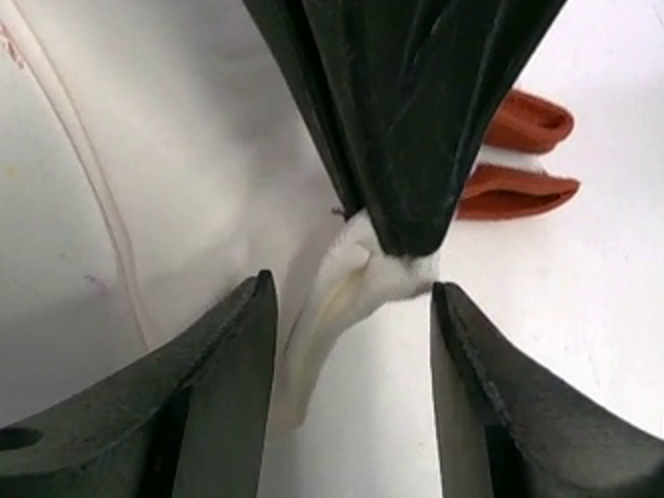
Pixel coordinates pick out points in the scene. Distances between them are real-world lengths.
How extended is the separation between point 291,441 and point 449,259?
0.073m

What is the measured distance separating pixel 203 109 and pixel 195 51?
0.015 m

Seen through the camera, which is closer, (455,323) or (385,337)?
(455,323)

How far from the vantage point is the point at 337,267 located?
0.487 feet

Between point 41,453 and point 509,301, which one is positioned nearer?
point 41,453

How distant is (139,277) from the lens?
6.38 inches

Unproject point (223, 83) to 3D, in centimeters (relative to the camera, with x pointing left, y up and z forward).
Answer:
(2.6, 4.0, 18.9)

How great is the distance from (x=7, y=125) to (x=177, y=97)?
39 millimetres

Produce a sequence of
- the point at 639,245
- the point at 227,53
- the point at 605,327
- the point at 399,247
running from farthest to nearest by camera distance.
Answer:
1. the point at 639,245
2. the point at 605,327
3. the point at 227,53
4. the point at 399,247

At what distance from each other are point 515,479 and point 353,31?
0.075m

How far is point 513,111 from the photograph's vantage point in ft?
0.760

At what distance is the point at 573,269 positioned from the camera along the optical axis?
25.2 centimetres

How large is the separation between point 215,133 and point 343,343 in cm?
5.8

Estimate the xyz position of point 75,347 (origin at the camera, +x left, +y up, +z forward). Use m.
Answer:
(0.048, -0.018, 0.150)

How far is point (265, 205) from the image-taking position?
7.33 inches

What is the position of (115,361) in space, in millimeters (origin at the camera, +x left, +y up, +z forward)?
(41, -21, 154)

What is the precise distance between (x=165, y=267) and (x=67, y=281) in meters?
0.020

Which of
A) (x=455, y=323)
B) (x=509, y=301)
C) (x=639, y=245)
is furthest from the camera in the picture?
(x=639, y=245)

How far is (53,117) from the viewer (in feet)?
0.529

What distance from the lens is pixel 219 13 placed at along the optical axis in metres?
0.195

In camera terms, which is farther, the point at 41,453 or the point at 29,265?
the point at 29,265

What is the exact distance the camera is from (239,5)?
0.199 m

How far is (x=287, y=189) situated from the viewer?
0.191 m
